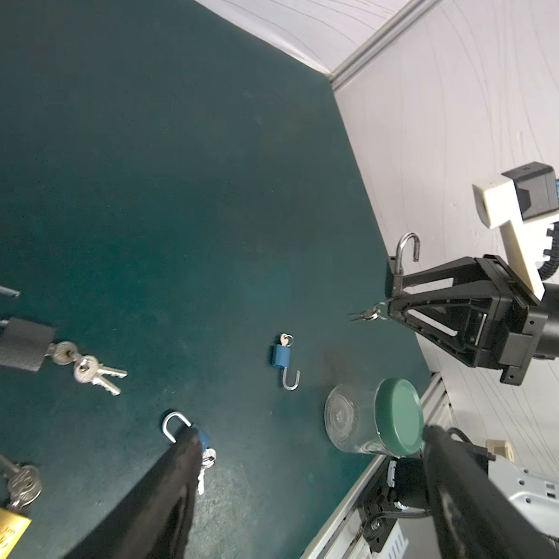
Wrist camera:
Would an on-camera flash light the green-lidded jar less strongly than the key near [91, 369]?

Yes

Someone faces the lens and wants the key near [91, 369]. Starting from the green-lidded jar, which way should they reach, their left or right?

Right

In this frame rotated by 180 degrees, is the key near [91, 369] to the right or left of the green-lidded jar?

Right

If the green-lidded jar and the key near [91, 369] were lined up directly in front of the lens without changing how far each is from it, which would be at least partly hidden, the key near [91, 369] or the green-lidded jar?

The green-lidded jar

